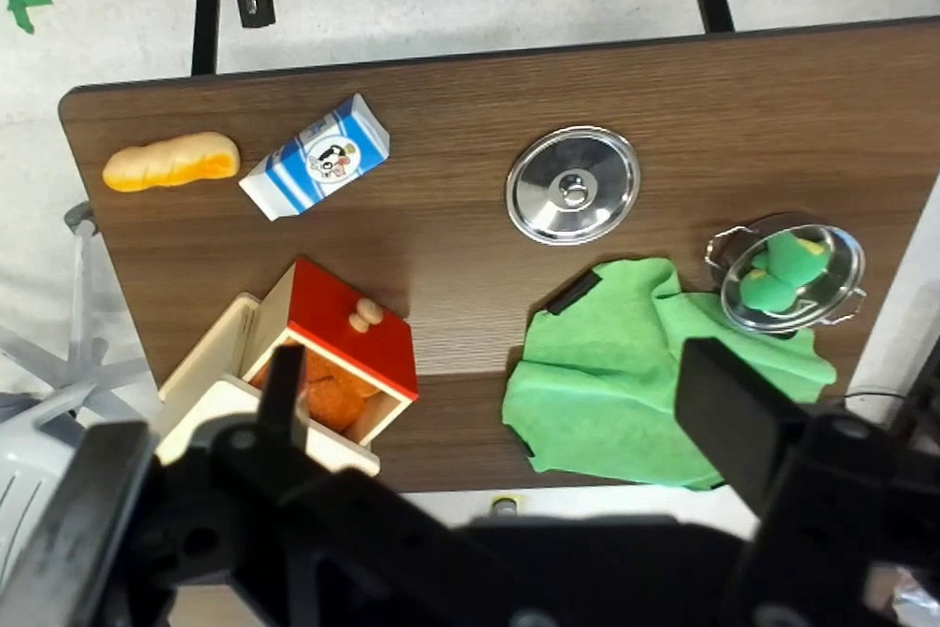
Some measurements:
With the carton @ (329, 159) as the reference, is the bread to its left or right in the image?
left
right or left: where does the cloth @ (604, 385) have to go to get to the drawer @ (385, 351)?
left
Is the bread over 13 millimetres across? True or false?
true
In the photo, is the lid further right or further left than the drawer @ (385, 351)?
right
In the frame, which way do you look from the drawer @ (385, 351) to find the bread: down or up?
up
